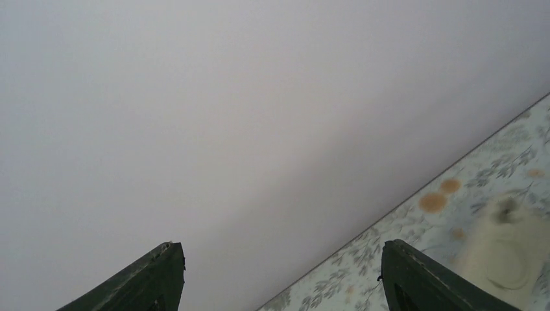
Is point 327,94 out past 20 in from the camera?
no
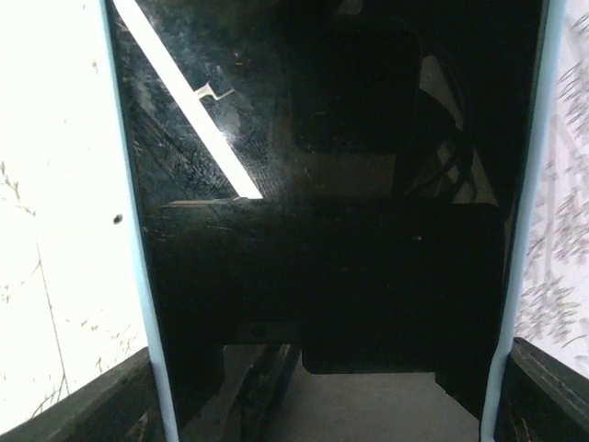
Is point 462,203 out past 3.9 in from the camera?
no
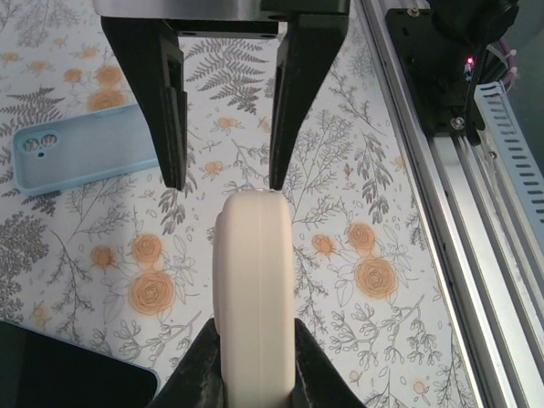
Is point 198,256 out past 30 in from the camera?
no
